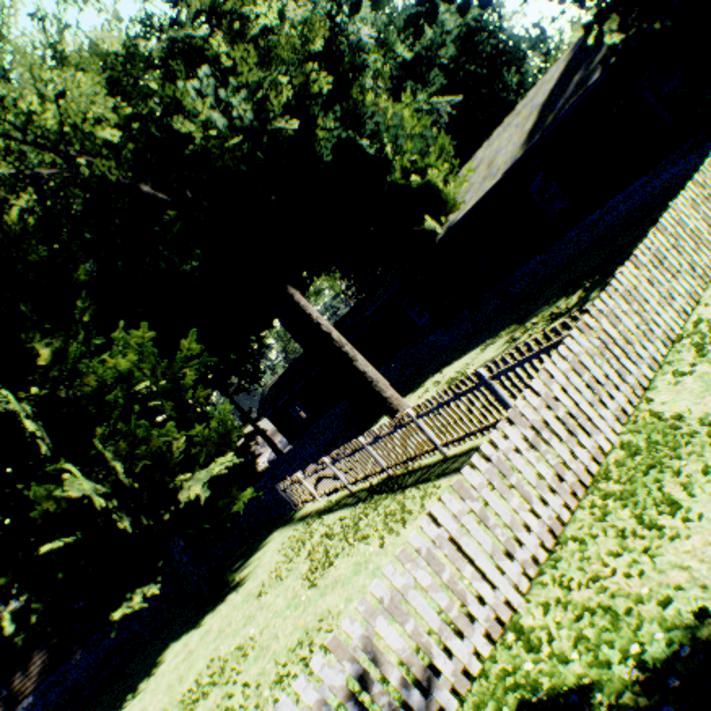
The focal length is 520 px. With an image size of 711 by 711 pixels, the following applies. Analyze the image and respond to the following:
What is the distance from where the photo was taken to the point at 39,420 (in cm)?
1502

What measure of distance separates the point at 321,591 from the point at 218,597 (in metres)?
8.61

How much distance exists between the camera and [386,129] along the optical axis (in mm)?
25601

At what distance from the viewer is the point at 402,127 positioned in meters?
25.9

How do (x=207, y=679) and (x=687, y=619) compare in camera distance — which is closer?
(x=687, y=619)

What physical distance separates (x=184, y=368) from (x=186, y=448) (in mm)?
3233

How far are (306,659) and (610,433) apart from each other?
5380 millimetres

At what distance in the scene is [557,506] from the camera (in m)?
5.65

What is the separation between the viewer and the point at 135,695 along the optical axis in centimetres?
1350

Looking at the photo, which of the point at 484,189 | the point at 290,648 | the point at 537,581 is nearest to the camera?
the point at 537,581

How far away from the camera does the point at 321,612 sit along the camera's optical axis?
8.80 meters

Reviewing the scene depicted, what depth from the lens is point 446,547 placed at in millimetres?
4895

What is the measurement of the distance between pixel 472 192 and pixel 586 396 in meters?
18.4

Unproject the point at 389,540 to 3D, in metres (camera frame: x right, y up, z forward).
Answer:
(0.60, -3.40, 9.38)

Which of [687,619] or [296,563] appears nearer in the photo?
[687,619]

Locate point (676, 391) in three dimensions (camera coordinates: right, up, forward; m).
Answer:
(3.90, -0.45, 6.55)

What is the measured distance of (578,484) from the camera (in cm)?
590

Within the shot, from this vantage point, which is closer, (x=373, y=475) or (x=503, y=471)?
(x=503, y=471)

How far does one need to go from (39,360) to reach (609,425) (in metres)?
15.4

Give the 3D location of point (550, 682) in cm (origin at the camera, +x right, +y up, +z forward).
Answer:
(150, -253, 397)

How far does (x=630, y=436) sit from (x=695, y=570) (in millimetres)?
2595

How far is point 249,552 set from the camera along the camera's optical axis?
19.8 m

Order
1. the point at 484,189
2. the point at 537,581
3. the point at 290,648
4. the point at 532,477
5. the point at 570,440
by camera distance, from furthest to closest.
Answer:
1. the point at 484,189
2. the point at 290,648
3. the point at 570,440
4. the point at 532,477
5. the point at 537,581
